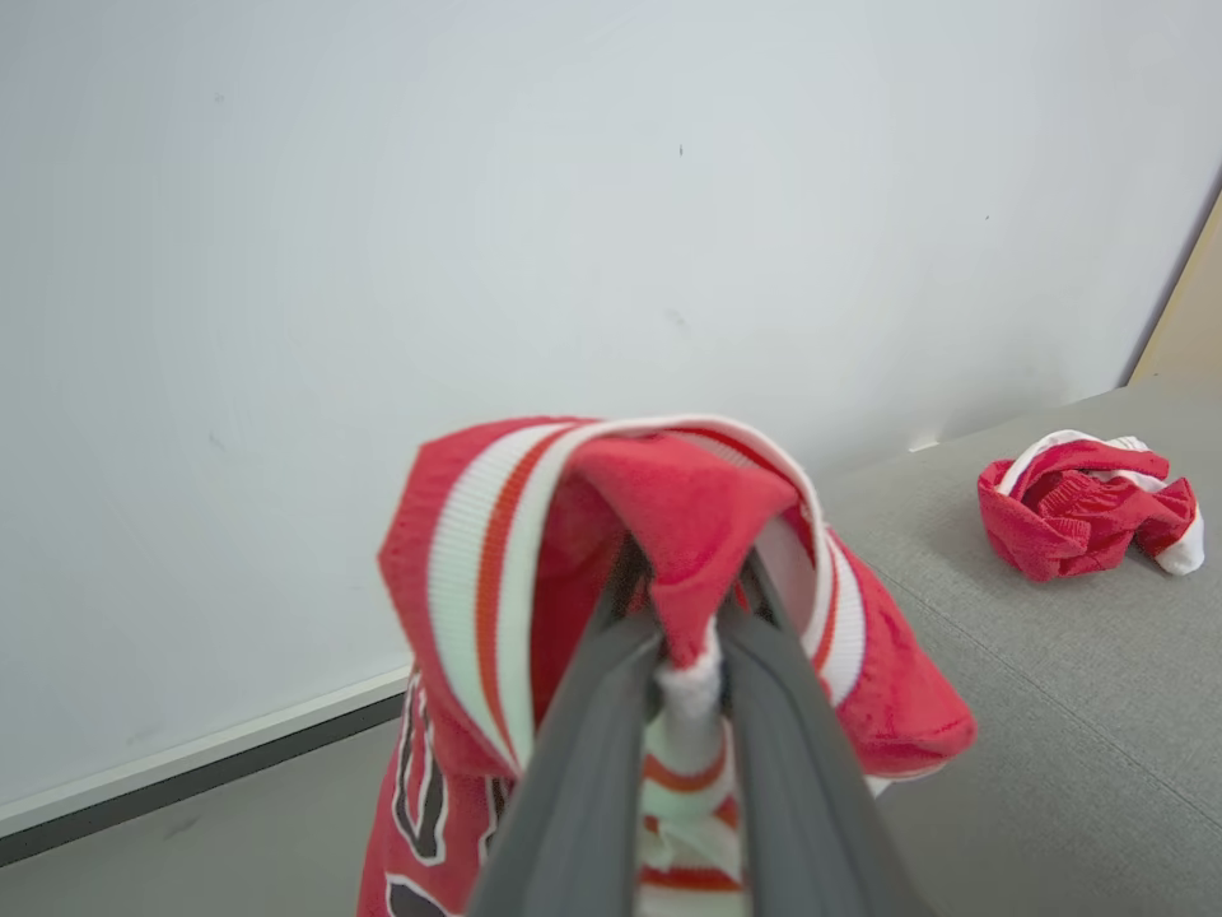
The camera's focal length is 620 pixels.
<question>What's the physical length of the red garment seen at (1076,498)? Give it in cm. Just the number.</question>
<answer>17.4</answer>
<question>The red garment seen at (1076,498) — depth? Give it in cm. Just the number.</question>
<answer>49.0</answer>
